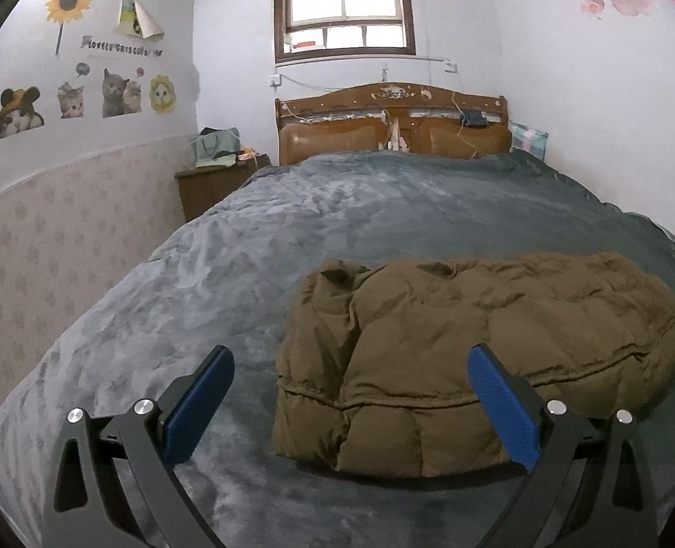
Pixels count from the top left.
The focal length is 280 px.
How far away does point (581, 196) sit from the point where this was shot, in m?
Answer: about 0.950 m
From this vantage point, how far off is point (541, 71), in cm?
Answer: about 111.0 cm
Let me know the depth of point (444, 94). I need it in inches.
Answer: about 67.8 in
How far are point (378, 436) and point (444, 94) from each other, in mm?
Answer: about 2267 mm
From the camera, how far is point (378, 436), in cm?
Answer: about 18.6 cm
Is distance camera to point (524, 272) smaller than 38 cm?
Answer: yep
